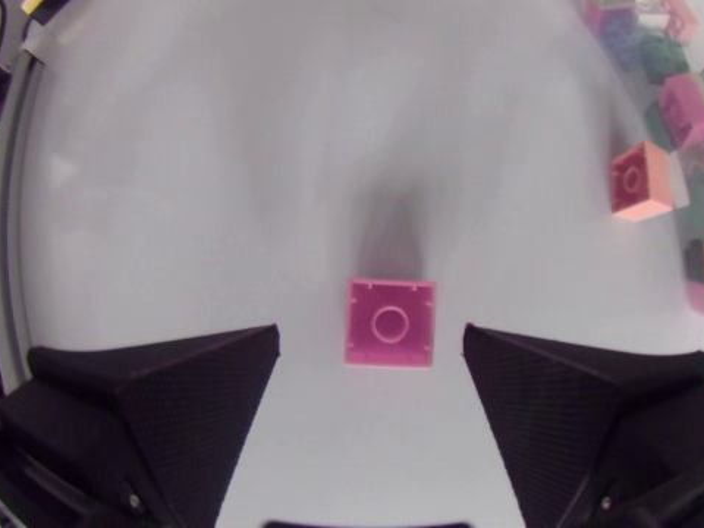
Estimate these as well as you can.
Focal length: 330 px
**Question:** How far is the surface at 380,455 from me, looking through this camera?
A) 6.7 cm B) 27.0 cm C) 13.4 cm
**Answer:** C) 13.4 cm

**Question:** depth from camera for the surface at 555,502
A) 3.2 cm B) 4.5 cm
**Answer:** B) 4.5 cm

**Question:** 7 cm: is the surface at 324,248 farther than that from the camera?
A) No B) Yes
**Answer:** B) Yes

**Question:** What depth does the camera see the surface at 368,159 at?
A) 8.6 cm B) 14.6 cm
**Answer:** B) 14.6 cm

**Question:** Quick sanity check: the surface at 380,451 more than 29 cm out from the camera?
A) No B) Yes
**Answer:** A) No

**Question:** The surface at 495,179 is how far from the camera?
A) 8.2 cm B) 14.0 cm
**Answer:** B) 14.0 cm

